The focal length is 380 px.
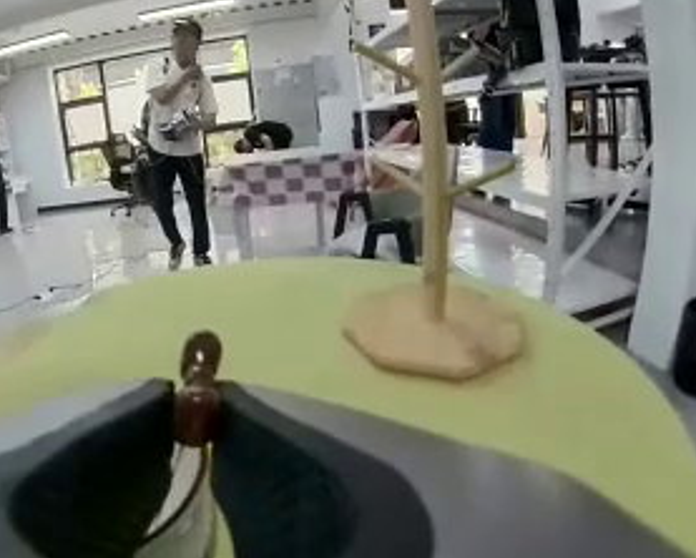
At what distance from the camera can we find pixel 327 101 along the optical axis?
5.462 m

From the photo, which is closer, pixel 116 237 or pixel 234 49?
pixel 116 237

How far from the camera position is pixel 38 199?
13.241 feet

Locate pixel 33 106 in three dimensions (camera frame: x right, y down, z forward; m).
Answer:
(-4.107, -2.247, 3.521)

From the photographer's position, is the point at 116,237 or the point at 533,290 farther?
the point at 116,237

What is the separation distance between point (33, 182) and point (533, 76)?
568.3cm

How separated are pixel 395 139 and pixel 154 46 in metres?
3.331

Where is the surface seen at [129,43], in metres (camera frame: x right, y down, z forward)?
(-2.667, -3.056, 3.715)

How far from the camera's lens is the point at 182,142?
226.1cm

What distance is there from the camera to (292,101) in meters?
5.239

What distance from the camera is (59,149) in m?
3.883

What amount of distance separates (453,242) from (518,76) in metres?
1.243

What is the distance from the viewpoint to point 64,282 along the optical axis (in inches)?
91.19

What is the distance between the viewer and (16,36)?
2877 millimetres

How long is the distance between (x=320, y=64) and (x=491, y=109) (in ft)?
10.316

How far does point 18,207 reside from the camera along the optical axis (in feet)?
12.970

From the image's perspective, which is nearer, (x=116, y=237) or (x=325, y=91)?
(x=116, y=237)

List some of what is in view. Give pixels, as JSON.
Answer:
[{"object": "wooden post", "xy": [433, 310]}]
